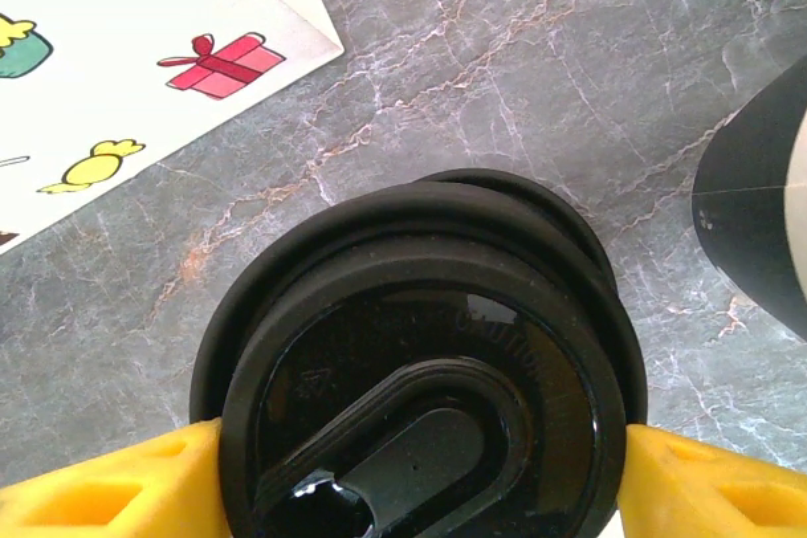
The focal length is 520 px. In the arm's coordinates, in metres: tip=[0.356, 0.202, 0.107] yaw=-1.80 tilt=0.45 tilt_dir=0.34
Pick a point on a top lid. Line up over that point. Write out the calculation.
Top lid: pixel (424, 395)
Spot straight below the gripper: (431, 452)
Error right in the picture: about 0.000 m
Error up in the picture: about 0.013 m
Picture right, in the arm's axes = (cos(yaw), sin(yaw)) = (cos(-1.80), sin(-1.80)) = (-0.227, -0.974)
Picture up, in the arm's axes = (-sin(yaw), cos(yaw)) = (0.974, -0.227)
Move = error right * picture right + error up * picture up = 0.000 * (-0.227, -0.974) + 0.013 * (0.974, -0.227) = (0.013, -0.003) m
Goal = tip + move = (0.356, 0.202) + (0.013, -0.003) = (0.369, 0.199) m
Length of the move = sqrt(0.013^2 + (-0.003)^2) = 0.013 m
Lined up before moving (within 0.02 m)? 0.013 < 0.02, so yes
